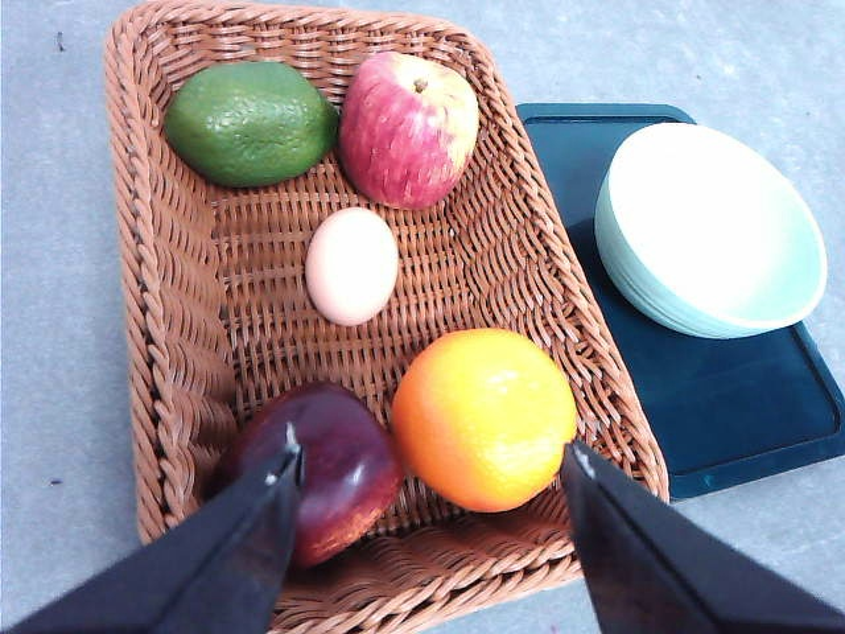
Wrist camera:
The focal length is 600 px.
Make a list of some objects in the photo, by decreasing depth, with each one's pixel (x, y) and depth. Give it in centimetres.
1. light green bowl: [697, 230]; 39.9 cm
2. dark teal tray: [721, 414]; 35.1 cm
3. red apple: [408, 130]; 28.4 cm
4. brown wicker basket: [221, 322]; 27.9 cm
5. green lime: [239, 123]; 27.7 cm
6. beige egg: [351, 264]; 27.2 cm
7. orange fruit: [485, 418]; 23.2 cm
8. red apple: [354, 469]; 21.1 cm

